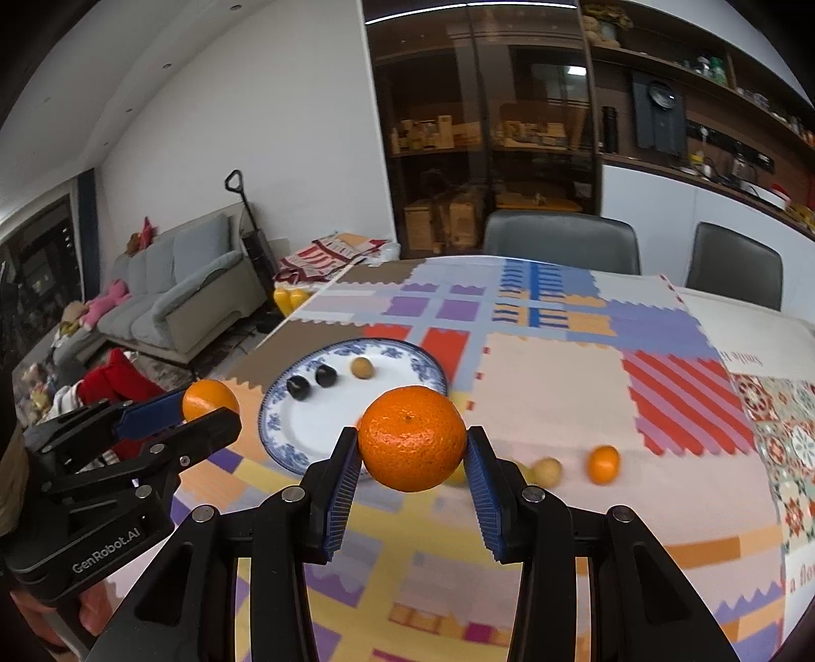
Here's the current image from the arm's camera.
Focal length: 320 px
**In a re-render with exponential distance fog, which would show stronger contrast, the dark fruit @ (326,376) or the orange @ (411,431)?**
the orange

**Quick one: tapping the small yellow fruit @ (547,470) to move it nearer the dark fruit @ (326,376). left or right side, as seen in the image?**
right

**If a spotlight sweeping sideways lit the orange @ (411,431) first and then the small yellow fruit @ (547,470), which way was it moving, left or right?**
right

